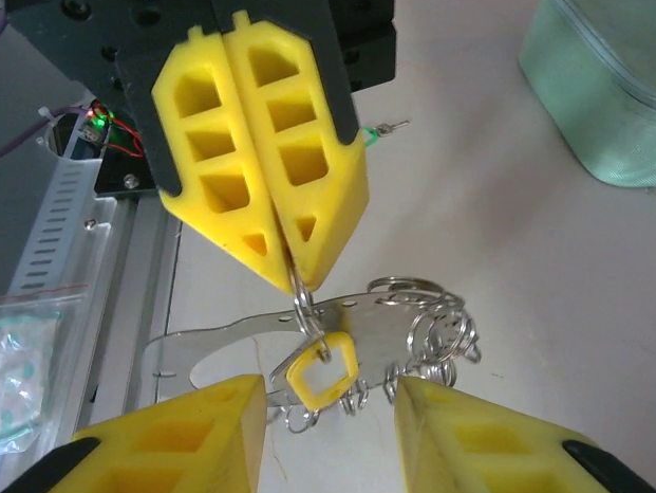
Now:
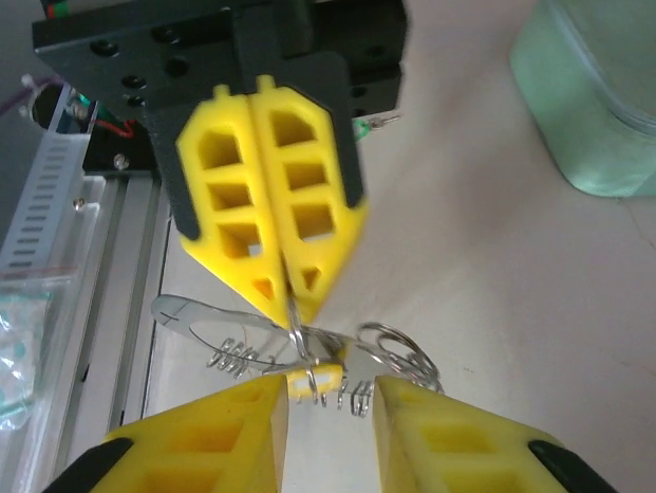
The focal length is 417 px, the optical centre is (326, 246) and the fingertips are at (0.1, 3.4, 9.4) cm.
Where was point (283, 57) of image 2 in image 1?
out of view
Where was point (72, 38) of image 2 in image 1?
[42, 0]
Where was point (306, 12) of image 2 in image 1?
out of view
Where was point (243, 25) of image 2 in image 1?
out of view
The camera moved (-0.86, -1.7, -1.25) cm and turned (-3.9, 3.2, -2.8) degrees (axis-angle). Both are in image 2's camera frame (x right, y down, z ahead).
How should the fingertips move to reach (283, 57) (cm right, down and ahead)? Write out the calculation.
In image 1: out of view, so can't triangulate
Depth by eye ≈ 10.3 cm
Right of the camera = (x - centre x) · depth / focal length = (283 - 326) · 10.3 / 417 = -1.1 cm
Down from the camera = (y - centre y) · depth / focal length = (57 - 246) · 10.3 / 417 = -4.7 cm
From the fingertips = (right, down, depth) - fingertips = (-1.1, -4.7, 10.3) - (0.1, 3.4, 9.4) = (-1.2, -8.1, 0.9) cm
Would the fingertips close on that exact spot? no
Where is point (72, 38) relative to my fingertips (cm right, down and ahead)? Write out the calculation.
In image 1: (42, 0)
Lens distortion: small
With the camera's turn undone = (42, 0) rotated by (3.9, -3.2, 2.8) degrees = (6, -67)
Shift in y = -67 - 38 = -105 px
Pixels from centre = -67 - 246 = -313 px
Depth = (focal length · move down - pixels from centre · move ahead) / shift = (417 · (-1.7) - (-313) · (-1.25)) / (-105) = (-708.9 - 391.25) / (-105) = -1100.15 / (-105) = 10.5 cm
Right of the camera = (x - centre x) · depth / focal length = (72 - 326) · 10.5 / 417 = -6.4 cm
Down from the camera = (y - centre y) · depth / focal length = (38 - 246) · 10.5 / 417 = -5.2 cm
From the fingertips = (right, down, depth) - fingertips = (-6.4, -5.2, 10.5) - (0.1, 3.4, 9.4) = (-6.5, -8.6, 1.1) cm
Would the fingertips close on that exact spot? no
